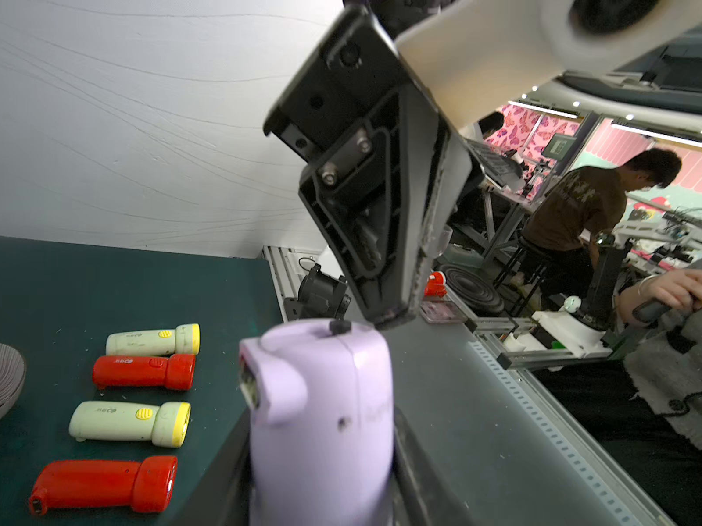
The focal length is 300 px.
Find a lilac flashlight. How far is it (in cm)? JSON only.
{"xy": [314, 369], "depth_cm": 6.6}
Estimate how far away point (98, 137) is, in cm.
57.3
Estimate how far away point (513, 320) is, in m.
0.838
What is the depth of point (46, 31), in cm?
47.8
